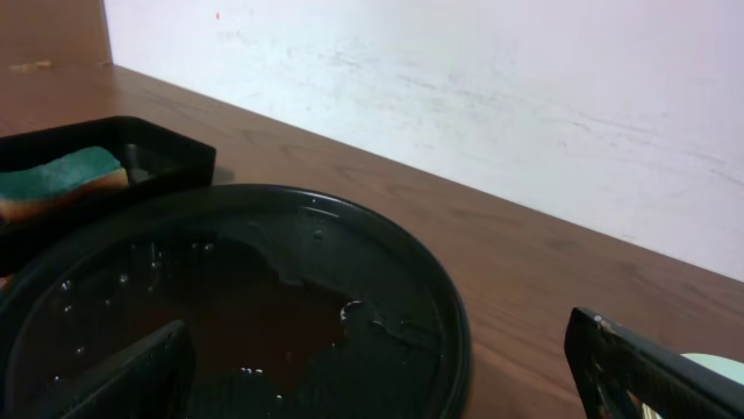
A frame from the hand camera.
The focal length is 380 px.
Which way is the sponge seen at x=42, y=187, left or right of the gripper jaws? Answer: From what I can see, left.
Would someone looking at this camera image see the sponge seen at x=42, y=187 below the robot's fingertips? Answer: No.
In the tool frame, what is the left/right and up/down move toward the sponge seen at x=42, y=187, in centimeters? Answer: Shift 32.8 centimetres to the left and 6.6 centimetres down.
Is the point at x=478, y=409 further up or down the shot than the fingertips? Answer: In the shot, the point at x=478, y=409 appears further down.
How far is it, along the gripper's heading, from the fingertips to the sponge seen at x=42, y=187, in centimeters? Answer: 27.4 centimetres or so.
